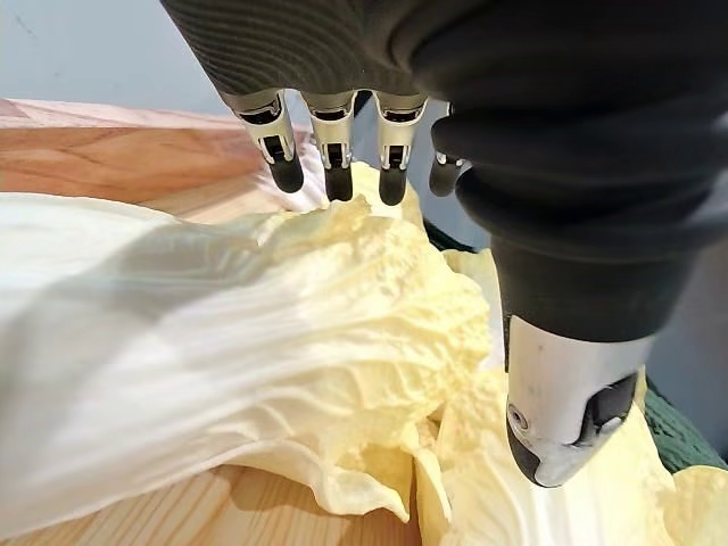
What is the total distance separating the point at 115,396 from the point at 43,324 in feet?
0.088

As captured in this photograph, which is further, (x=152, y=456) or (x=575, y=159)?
(x=152, y=456)

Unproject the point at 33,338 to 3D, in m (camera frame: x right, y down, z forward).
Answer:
(-0.091, 0.015, 0.091)

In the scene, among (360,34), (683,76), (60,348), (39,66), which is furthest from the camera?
(39,66)

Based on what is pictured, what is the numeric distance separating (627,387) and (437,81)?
2.61 inches

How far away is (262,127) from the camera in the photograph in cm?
12.8

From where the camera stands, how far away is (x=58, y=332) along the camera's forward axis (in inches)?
3.76

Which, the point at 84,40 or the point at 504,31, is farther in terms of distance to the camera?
the point at 84,40

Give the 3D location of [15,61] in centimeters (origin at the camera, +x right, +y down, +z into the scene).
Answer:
(-46.3, -28.5, 43.0)

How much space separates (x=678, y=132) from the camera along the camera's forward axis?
44mm

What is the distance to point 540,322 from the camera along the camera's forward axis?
63 millimetres

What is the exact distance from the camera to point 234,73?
8.4 cm

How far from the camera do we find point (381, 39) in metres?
0.061

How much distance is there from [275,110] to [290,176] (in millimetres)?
44

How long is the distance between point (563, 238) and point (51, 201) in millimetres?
163

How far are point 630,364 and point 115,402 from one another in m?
0.126

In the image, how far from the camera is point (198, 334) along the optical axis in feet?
0.371

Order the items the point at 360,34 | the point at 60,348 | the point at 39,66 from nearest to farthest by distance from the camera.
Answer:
the point at 360,34 < the point at 60,348 < the point at 39,66

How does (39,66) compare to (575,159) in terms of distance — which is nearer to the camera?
(575,159)

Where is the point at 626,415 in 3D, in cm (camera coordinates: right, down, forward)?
(5.3, 2.8, 7.2)

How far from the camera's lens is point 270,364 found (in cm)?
11.7

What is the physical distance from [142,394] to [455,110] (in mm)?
111

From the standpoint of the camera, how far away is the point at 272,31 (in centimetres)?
6.9
